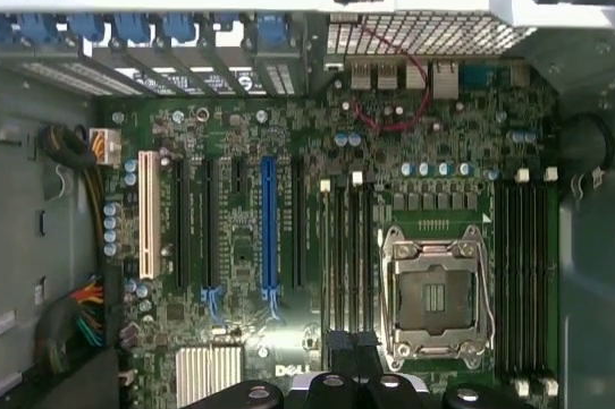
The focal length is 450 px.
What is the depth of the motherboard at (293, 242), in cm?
32.1
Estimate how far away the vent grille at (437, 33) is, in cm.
25.2
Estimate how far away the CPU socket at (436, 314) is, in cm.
32.6
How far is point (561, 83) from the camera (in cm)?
26.6
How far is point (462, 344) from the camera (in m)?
0.32
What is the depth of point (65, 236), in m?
0.28
